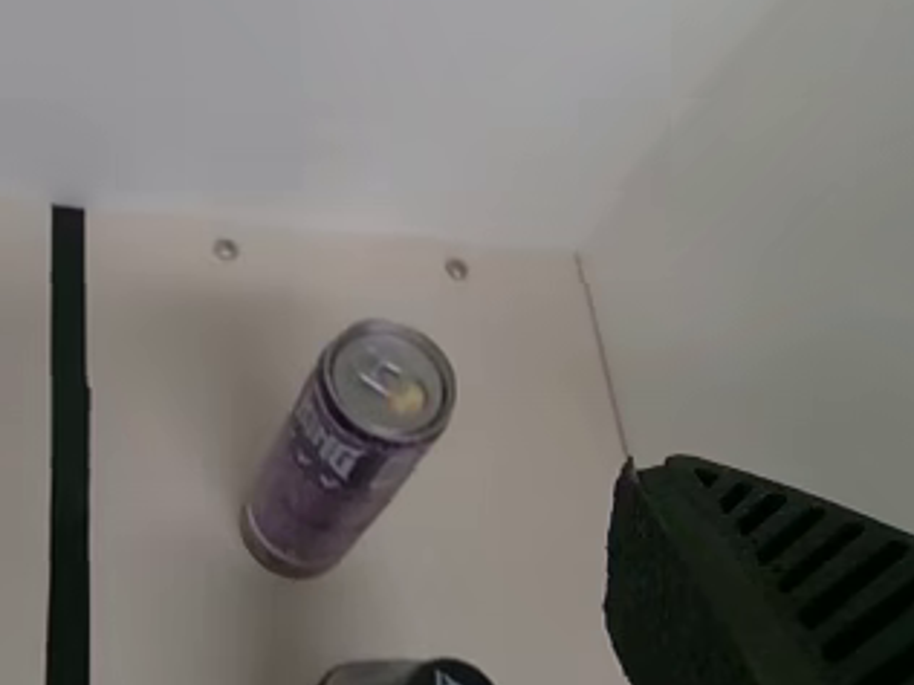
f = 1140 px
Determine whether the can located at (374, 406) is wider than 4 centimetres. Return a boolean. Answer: true
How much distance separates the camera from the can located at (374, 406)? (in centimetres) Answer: I'd estimate 44.3 centimetres.
